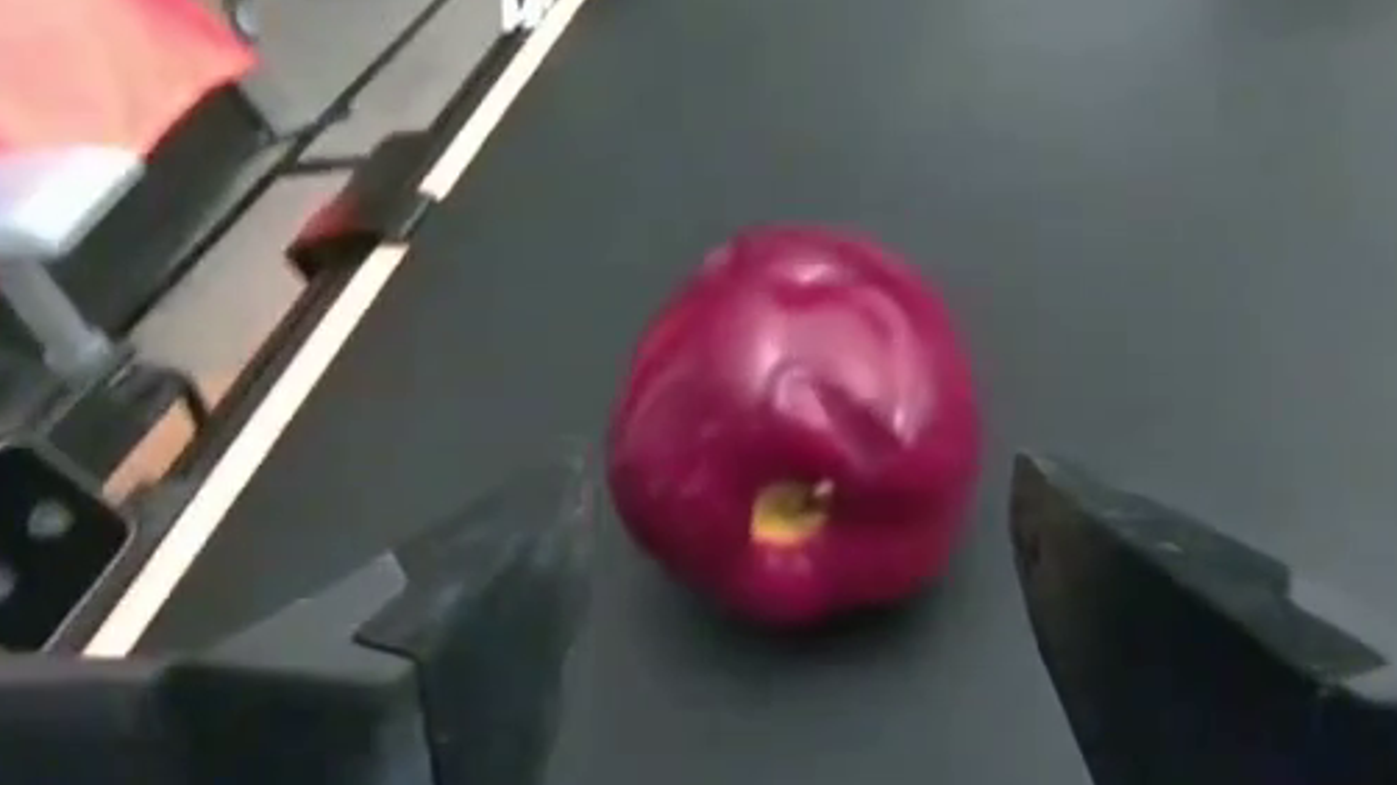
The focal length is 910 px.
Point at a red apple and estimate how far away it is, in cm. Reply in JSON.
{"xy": [797, 416], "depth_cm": 14.8}
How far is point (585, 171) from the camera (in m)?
0.34
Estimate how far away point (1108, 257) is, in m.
0.24
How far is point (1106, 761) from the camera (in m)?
0.09
